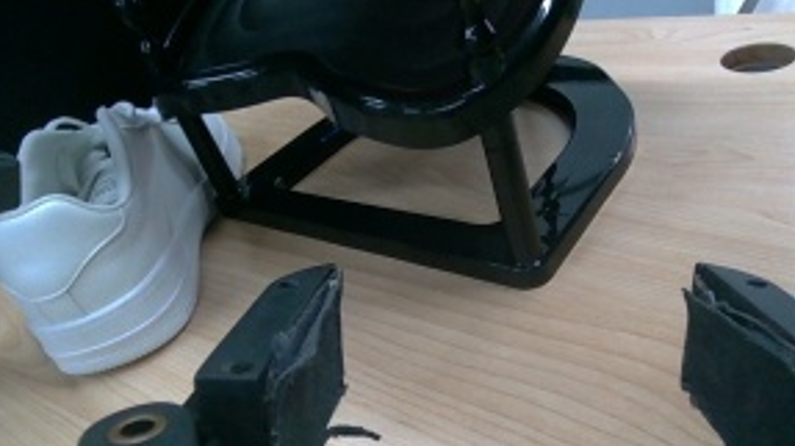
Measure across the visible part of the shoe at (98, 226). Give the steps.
Actual size ≈ 13.3 cm
Edge pixels: (48, 124), (158, 345)
Apparent size = √((158 - 48)² + (345 - 124)²) = 247 px
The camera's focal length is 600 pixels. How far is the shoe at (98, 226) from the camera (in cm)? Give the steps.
Depth = focal length · actual size / apparent size = 600 · 13.3 / 247 = 32.3 cm
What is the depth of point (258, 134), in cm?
54.5
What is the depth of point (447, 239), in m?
0.328
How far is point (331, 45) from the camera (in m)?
0.297
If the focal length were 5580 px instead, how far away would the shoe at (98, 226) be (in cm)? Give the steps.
Depth = focal length · actual size / apparent size = 5580 · 13.3 / 247 = 300.5 cm
